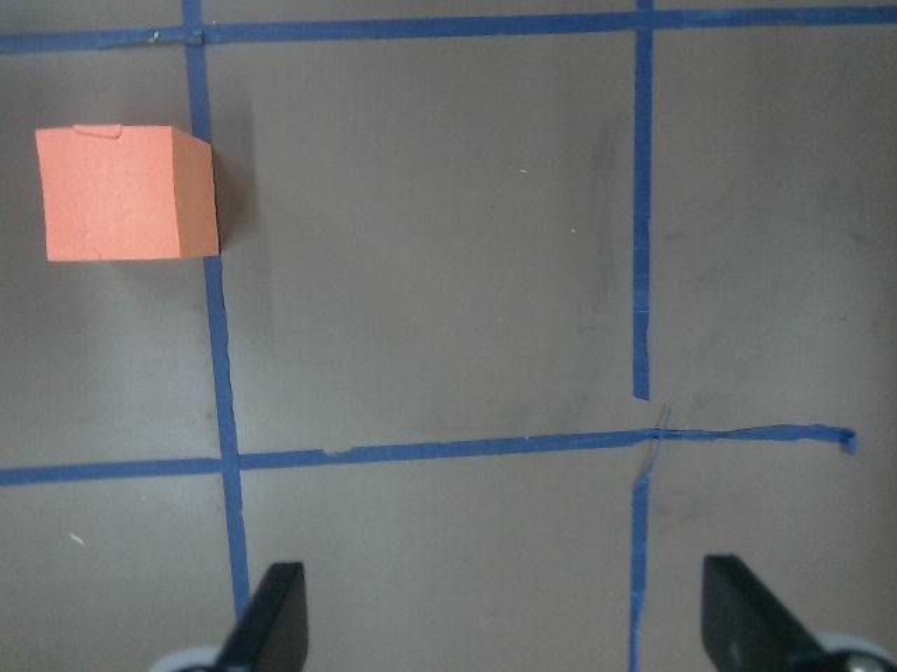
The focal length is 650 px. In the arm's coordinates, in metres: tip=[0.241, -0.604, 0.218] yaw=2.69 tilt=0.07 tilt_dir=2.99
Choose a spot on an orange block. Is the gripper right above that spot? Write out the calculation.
Orange block: at (129, 189)
Where the gripper would land: (450, 404)
Offset right in the image: about -0.146 m
Offset up in the image: about 0.118 m
Image right, in the arm's axes = (cos(yaw), sin(yaw)) = (cos(2.69), sin(2.69)) = (-0.900, 0.436)
Image up, in the arm's axes = (-sin(yaw), cos(yaw)) = (-0.436, -0.900)
Move = offset right * image right + offset up * image up = -0.146 * (-0.900, 0.436) + 0.118 * (-0.436, -0.900) = (0.080, -0.170) m
New position = tip + move = (0.241, -0.604) + (0.080, -0.170) = (0.321, -0.774) m
Length of the move = sqrt(0.080^2 + (-0.170)^2) = 0.188 m
Lined up (within 0.02 m)? 0.188 >= 0.02, so no
